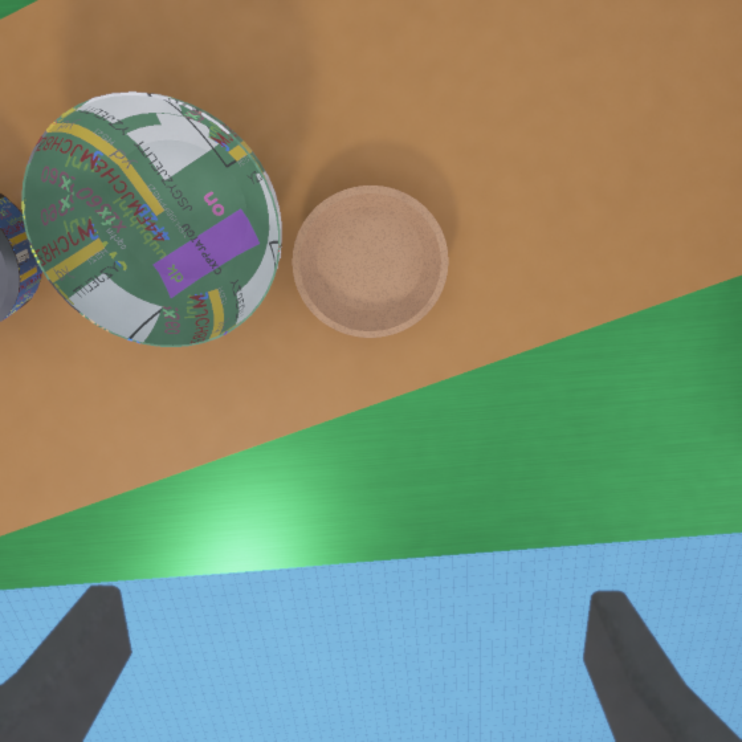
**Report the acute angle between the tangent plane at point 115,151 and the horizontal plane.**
40 deg

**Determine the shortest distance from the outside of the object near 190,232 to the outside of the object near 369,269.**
13 mm

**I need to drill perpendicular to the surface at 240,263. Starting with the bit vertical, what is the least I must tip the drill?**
40 deg

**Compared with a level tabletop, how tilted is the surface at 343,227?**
0 deg

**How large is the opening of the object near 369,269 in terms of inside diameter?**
82 mm

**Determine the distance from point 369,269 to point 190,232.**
107 mm

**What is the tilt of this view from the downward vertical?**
27 deg

